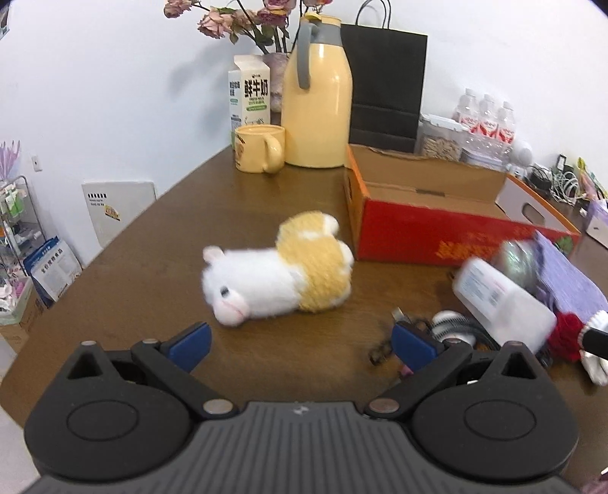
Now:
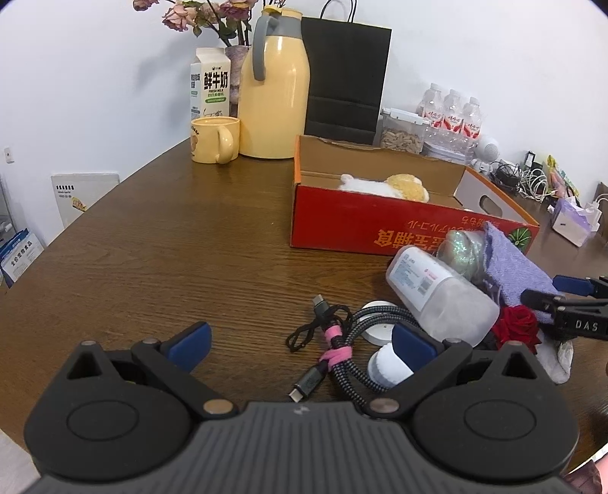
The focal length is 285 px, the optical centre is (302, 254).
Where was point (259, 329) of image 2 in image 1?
[336, 343]
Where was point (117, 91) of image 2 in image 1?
[150, 98]
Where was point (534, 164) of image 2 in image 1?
[565, 167]
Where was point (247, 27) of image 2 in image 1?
[284, 34]
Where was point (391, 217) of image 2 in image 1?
[452, 229]
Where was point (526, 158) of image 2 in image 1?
[558, 161]
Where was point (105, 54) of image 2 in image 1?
[135, 62]
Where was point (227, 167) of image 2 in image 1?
[274, 177]
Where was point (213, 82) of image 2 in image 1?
[253, 90]
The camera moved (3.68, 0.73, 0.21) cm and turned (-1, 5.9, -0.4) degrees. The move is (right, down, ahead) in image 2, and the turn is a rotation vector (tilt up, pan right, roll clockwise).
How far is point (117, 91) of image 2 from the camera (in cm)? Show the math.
Same point in image 1: (150, 98)
Lens distortion: too large to triangulate
Depth ≈ 65.0 cm
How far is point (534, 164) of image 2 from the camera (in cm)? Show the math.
Same point in image 1: (565, 167)
Lens distortion: too large to triangulate
Depth ≈ 65.0 cm
